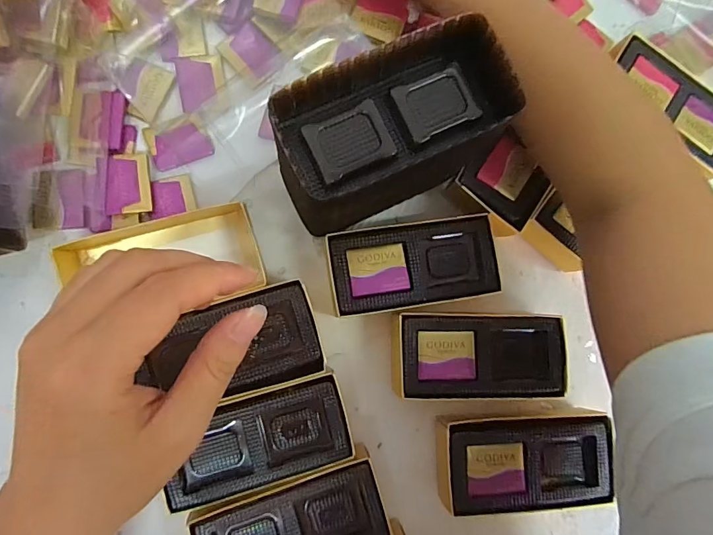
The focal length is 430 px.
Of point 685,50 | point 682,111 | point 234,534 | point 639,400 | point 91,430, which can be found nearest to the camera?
point 91,430

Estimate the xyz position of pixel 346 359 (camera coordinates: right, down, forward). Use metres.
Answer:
(-0.007, 0.065, 0.303)

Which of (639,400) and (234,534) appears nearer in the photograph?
(639,400)

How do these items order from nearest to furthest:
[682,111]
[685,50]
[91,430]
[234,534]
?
[91,430]
[234,534]
[682,111]
[685,50]

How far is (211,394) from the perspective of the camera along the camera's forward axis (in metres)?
0.162

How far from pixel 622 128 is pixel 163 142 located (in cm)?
28.4

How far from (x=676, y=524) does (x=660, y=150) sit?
0.560 ft

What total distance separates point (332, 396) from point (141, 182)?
0.189 m

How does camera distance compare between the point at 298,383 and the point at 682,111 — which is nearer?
the point at 298,383

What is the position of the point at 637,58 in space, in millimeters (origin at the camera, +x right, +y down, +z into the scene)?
(212, -158, 322)

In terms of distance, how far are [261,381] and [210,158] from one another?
0.159 metres

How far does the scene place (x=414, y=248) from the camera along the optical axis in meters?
0.290

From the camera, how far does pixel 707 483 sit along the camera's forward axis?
0.162 metres

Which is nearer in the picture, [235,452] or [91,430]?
[91,430]

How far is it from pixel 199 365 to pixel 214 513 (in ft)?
0.487

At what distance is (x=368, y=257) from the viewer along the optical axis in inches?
11.10

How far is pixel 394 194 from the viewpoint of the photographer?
0.942ft

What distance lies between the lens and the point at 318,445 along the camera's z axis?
0.880 ft

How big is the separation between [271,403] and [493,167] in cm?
21.4

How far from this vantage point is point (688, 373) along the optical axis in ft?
0.580

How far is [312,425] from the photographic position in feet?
0.885

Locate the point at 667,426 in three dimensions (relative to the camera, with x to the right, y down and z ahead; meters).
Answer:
(0.129, 0.066, 0.177)

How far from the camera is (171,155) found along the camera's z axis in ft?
0.967
